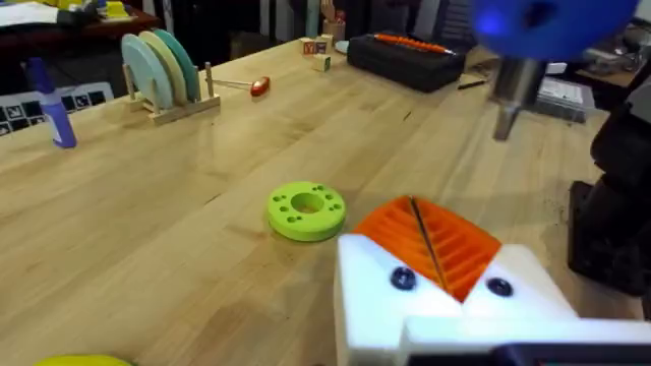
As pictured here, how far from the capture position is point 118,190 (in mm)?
438

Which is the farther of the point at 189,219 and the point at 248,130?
the point at 248,130

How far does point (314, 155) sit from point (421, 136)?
0.20 m

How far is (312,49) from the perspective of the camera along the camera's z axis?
935 millimetres

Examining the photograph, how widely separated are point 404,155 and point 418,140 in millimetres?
60

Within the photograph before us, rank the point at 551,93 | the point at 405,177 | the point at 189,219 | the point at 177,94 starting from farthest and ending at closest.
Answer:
the point at 551,93 → the point at 177,94 → the point at 405,177 → the point at 189,219

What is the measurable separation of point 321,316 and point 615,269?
0.32 m

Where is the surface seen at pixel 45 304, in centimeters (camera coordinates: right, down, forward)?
(-23.3, 9.9, 31.1)

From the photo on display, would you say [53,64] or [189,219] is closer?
[189,219]

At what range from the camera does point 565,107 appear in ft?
2.42

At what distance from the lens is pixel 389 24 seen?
2.02 meters

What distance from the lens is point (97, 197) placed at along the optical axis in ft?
1.39

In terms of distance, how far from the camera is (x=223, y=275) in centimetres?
35.2

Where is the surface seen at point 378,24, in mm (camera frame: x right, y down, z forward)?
(310, -894, 2044)

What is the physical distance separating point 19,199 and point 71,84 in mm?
1215

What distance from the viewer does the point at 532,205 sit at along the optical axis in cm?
49.5

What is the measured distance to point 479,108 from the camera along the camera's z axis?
0.76 meters

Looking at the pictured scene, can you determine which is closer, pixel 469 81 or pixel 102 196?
pixel 102 196

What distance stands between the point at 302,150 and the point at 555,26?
18.76 inches

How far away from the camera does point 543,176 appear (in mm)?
559

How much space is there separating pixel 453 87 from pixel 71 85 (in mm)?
1362

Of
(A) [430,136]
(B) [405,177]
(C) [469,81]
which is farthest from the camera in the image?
(C) [469,81]

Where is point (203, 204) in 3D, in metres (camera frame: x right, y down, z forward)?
(-0.138, 0.021, 0.431)
